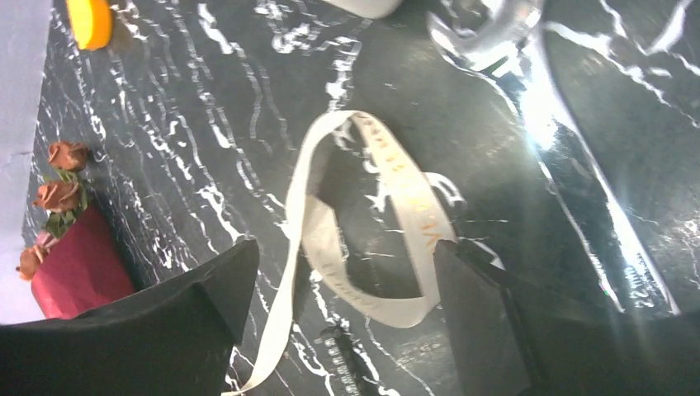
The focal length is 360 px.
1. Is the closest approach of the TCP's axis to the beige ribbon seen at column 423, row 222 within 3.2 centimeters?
no
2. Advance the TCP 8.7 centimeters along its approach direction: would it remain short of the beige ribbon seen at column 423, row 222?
no
